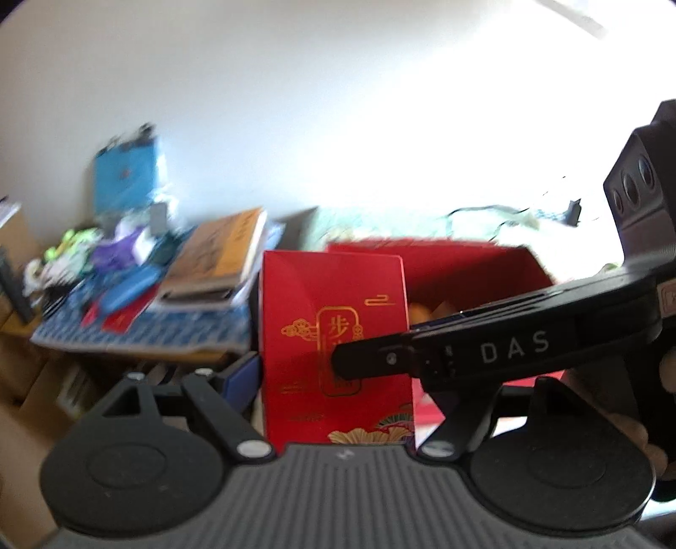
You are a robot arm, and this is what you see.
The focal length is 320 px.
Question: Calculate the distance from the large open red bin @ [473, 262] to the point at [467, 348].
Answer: 355 mm

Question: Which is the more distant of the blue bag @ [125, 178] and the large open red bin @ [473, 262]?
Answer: the blue bag

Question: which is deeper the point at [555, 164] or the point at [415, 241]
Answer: the point at [555, 164]

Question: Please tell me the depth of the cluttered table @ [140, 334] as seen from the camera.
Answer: 449 mm

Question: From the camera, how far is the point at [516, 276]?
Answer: 421 mm

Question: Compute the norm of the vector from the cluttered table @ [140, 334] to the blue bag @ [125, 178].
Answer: 474 mm

